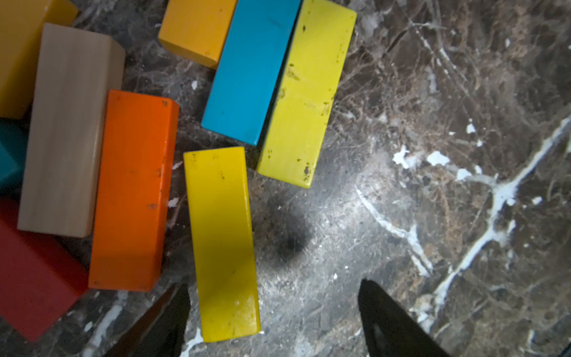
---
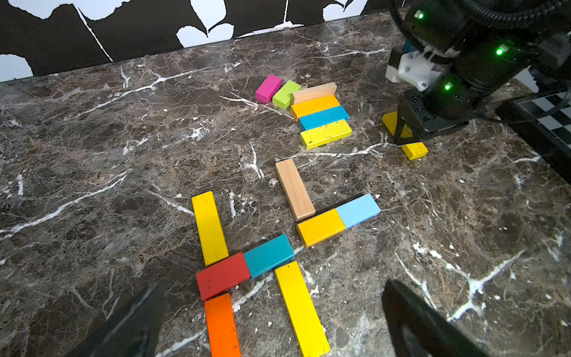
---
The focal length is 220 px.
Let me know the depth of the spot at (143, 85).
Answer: 42.3 centimetres
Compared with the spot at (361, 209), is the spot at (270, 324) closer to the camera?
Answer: yep
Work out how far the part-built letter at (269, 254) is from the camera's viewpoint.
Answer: 28.8 centimetres
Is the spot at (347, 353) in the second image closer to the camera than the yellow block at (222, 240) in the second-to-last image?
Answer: nope
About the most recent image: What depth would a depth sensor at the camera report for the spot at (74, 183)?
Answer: 31.8 centimetres
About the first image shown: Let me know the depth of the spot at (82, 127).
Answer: 9.8 centimetres
